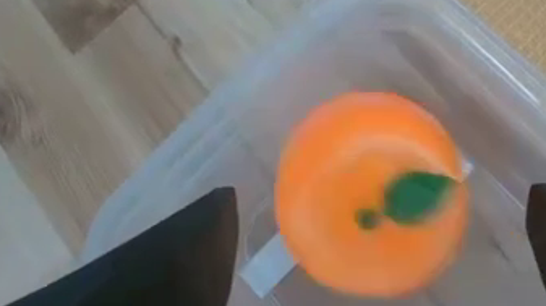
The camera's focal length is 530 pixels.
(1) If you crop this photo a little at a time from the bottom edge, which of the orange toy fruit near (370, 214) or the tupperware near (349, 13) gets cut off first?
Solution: the orange toy fruit
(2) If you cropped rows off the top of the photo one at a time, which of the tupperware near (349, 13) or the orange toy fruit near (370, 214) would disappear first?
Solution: the tupperware
